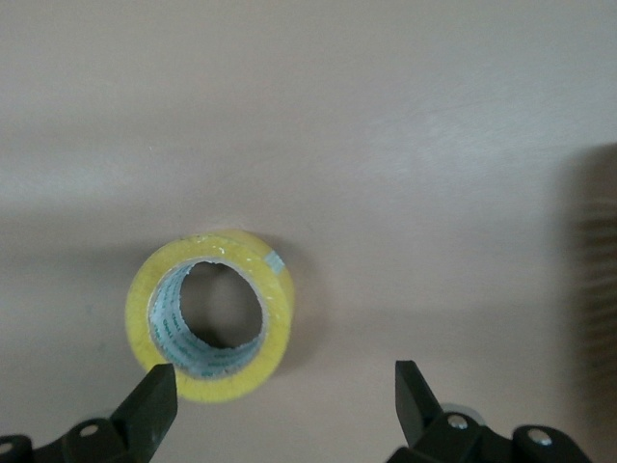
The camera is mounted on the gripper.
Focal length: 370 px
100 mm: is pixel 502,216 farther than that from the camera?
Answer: Yep
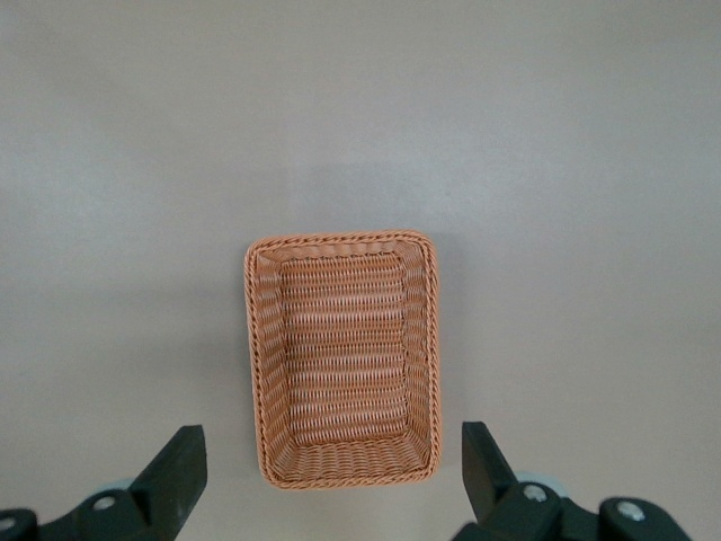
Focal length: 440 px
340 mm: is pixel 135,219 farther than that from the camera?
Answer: Yep
